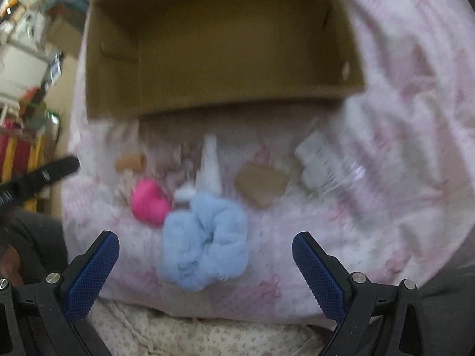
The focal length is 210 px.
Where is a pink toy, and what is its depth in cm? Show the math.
Position in the image: (150, 207)
Opposite edges: (140, 220), (160, 187)
Apparent size = sqrt((160 - 140)^2 + (220 - 187)^2) = 39 px
Real size ≈ 4.2 cm
Distance from the camera = focal length * real size / apparent size = 210 * 4.2 / 39 = 22.6 cm
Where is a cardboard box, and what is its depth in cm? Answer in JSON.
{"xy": [247, 18], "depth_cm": 20.2}
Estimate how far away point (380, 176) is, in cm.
14.0
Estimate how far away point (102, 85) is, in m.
0.227
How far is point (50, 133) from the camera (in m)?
1.257
